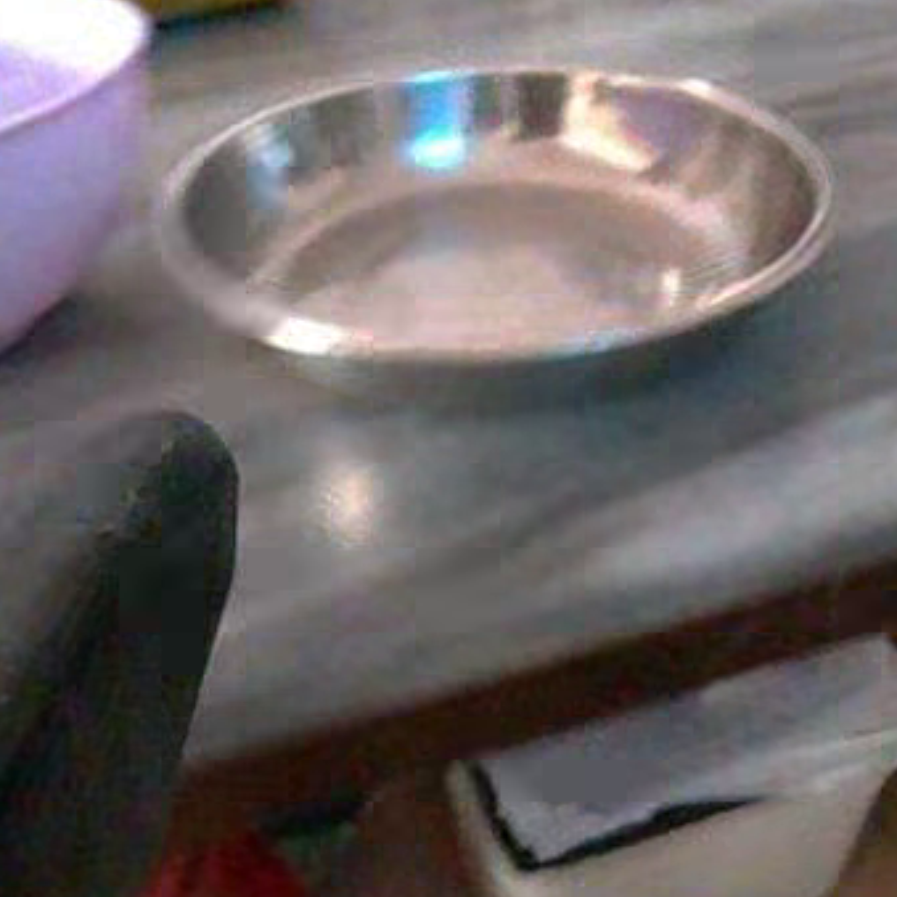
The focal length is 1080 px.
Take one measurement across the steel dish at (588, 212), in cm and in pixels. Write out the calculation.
True size ≈ 15.3 cm
Endpoints: (163, 233), (832, 201)
Size in the image = √((832 - 163)² + (233 - 201)²) = 670 px
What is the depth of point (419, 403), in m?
0.226
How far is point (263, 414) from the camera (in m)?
0.230
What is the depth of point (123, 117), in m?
0.229
